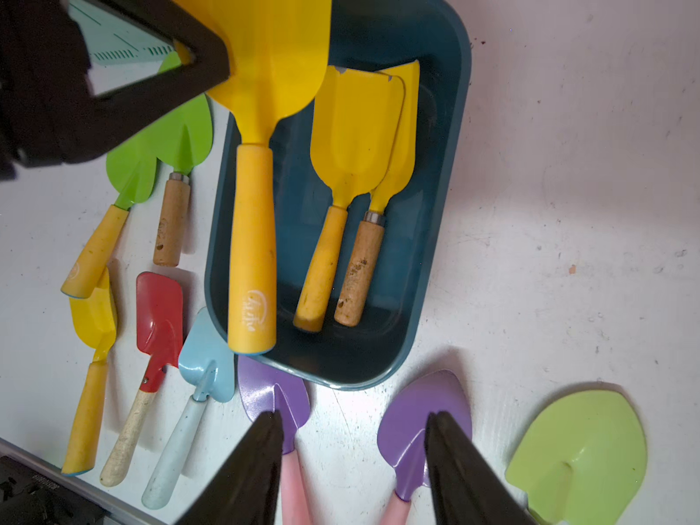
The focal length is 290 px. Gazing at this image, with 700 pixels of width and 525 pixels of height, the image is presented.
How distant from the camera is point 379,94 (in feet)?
0.740

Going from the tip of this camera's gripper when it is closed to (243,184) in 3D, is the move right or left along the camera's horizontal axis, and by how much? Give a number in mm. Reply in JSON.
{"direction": "left", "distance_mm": 62}

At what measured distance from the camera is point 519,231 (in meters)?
0.222

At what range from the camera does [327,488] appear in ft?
0.902

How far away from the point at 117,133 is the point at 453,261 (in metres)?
0.216

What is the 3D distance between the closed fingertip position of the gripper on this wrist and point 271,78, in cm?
15.5

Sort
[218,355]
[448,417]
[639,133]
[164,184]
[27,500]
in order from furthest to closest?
[27,500] → [164,184] → [218,355] → [639,133] → [448,417]

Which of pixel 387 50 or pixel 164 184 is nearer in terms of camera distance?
pixel 387 50

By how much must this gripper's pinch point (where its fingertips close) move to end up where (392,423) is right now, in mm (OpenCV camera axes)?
(32, 77, 154)

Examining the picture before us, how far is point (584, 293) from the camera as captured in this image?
210 mm

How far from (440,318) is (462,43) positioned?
179mm

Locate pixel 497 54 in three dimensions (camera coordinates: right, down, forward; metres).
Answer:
(0.116, -0.152, 0.225)

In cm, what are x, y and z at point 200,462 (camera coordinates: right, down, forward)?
(-15.8, 19.8, 31.9)

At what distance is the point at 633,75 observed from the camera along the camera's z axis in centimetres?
19.9

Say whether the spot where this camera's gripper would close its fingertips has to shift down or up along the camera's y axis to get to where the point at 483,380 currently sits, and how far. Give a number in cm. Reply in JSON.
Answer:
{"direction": "down", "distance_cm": 3.8}

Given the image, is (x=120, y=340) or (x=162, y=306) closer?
(x=162, y=306)

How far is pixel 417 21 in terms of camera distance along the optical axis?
0.633 ft

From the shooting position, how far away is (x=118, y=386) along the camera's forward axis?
354 mm

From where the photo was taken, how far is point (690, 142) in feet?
0.623

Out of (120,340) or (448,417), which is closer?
(448,417)

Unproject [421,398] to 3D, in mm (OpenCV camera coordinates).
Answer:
(58, 102, 233)

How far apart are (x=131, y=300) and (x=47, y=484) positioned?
258 millimetres

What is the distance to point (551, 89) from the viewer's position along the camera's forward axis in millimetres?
214

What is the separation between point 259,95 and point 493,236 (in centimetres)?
18.7

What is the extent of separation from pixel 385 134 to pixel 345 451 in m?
0.260

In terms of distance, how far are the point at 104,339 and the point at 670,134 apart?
1.807 ft

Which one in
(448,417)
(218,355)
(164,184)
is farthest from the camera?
(164,184)
